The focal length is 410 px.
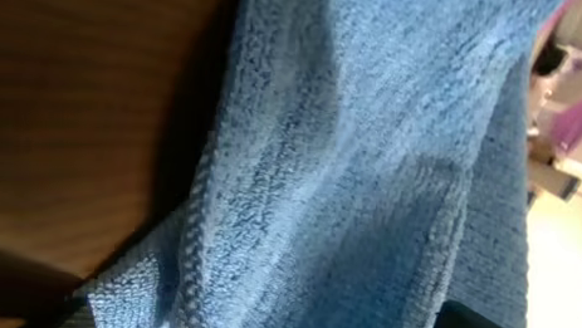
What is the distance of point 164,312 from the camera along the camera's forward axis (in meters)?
0.101

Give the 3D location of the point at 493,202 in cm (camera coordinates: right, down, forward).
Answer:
(8.1, 1.6, 17.0)

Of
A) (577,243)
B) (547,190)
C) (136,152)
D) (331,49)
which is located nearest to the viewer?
(136,152)

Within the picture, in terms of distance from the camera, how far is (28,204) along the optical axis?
0.229 ft

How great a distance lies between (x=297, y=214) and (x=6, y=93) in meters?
0.087

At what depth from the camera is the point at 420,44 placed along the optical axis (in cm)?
13.8

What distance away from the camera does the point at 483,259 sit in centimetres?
16.9

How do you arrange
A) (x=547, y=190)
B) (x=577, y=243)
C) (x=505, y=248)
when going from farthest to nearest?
1. (x=577, y=243)
2. (x=547, y=190)
3. (x=505, y=248)

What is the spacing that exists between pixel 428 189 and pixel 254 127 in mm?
87

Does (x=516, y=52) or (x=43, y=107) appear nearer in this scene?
(x=43, y=107)

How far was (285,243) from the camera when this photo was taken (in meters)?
0.132

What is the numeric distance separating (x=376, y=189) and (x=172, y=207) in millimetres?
77

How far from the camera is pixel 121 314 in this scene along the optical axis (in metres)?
0.092

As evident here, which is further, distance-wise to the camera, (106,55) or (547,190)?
(547,190)

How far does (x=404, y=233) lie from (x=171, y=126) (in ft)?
0.326

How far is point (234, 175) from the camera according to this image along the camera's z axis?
98 millimetres

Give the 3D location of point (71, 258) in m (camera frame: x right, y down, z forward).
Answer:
(-0.047, 0.020, 0.083)

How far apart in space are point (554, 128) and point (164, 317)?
5.429ft

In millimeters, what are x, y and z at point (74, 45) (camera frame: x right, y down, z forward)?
(-36, -19, 65)

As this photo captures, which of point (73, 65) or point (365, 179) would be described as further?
point (365, 179)

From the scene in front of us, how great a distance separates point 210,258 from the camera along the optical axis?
0.103m

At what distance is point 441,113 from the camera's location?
0.505 feet

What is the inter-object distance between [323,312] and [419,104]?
8.2cm
